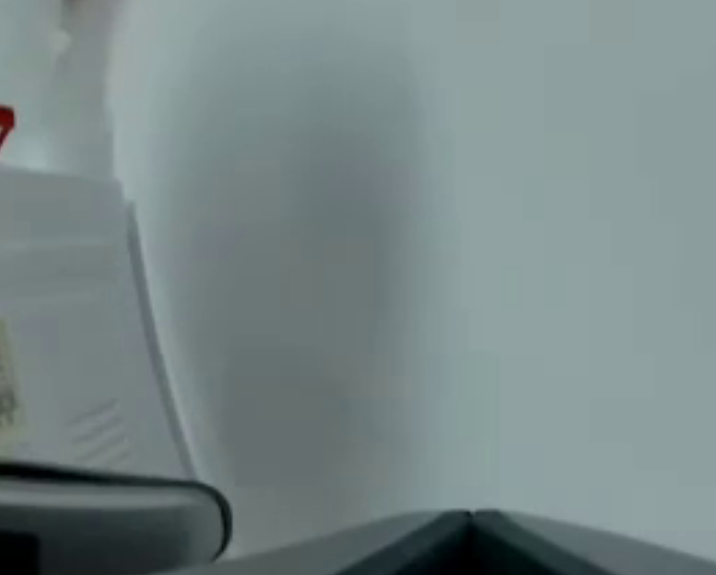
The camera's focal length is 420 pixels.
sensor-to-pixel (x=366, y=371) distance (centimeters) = 31
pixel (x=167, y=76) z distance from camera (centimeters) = 34
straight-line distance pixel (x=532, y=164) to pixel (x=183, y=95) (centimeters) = 29
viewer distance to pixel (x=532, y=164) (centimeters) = 26
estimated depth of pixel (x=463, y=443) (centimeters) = 30
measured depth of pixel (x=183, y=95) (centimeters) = 34
